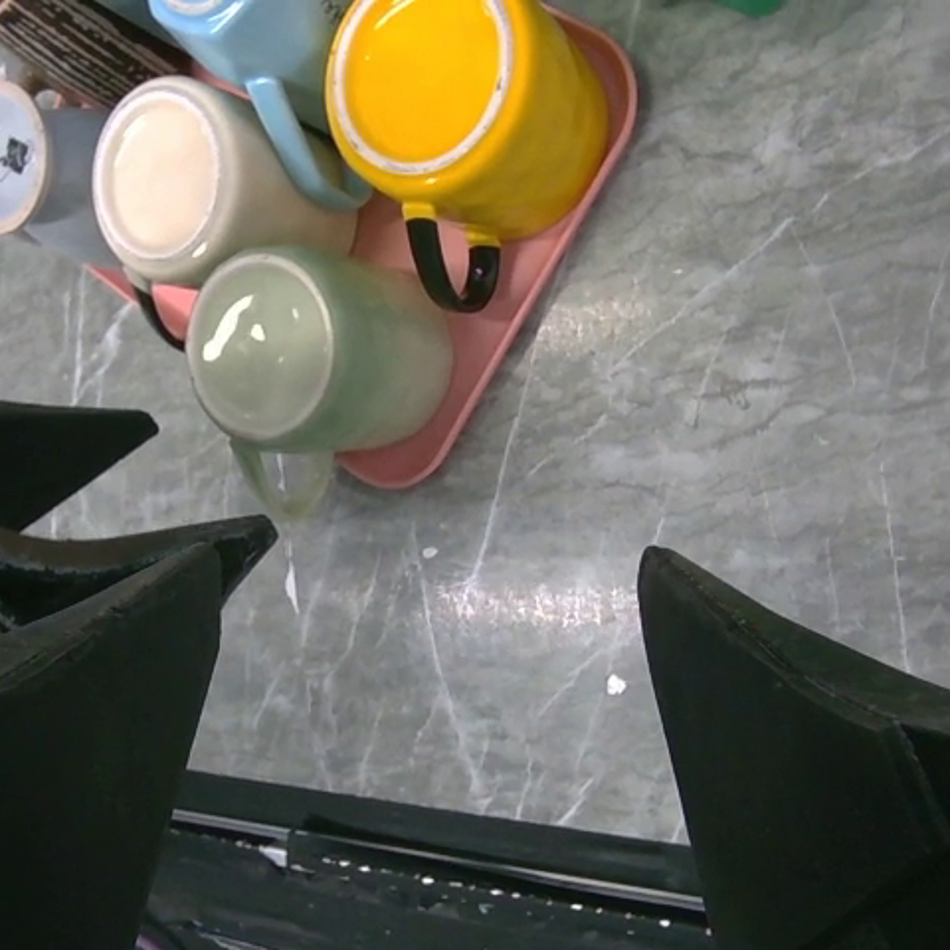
Estimate the left/right move needed to align the gripper with the pink tray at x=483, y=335. Tell me briefly.
Looks like 1.6 centimetres right.
How far left or right should I steer the arm to line up with the blue mug at x=268, y=48? Tell me briefly.
It's 6.5 centimetres left.
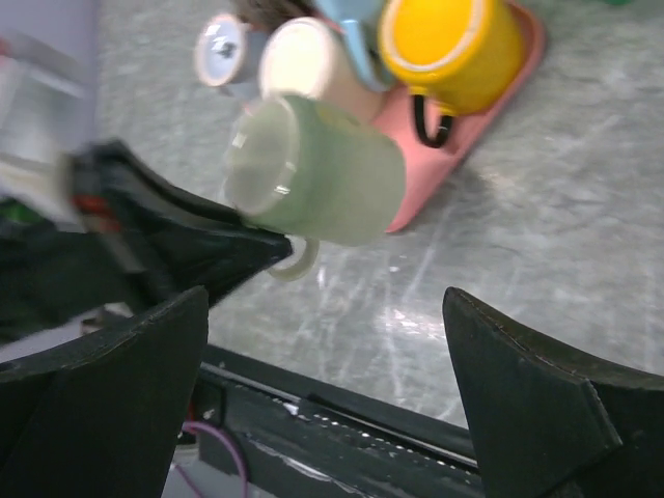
Estimate the left/right move needed to align the gripper with the pink tray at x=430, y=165. Tell me briefly.
Looks like 8.5 centimetres right.
How far left or right should I steer the arm to line up with the mug at x=314, y=173? Tell me briefly.
It's 0.9 centimetres left.
